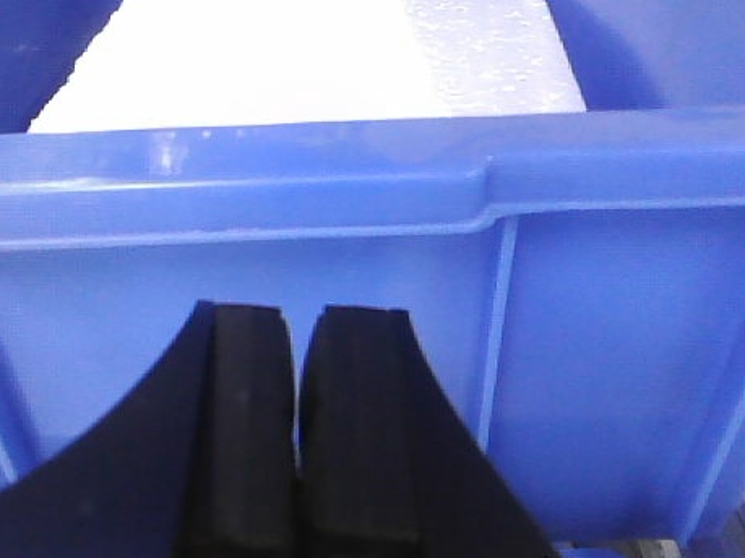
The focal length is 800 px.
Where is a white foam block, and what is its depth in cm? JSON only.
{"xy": [239, 51], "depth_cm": 43.6}
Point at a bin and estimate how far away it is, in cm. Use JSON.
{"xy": [599, 268], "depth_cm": 19.9}
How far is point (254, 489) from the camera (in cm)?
8.0
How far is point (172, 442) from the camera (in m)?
0.082
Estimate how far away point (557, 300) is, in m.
0.205
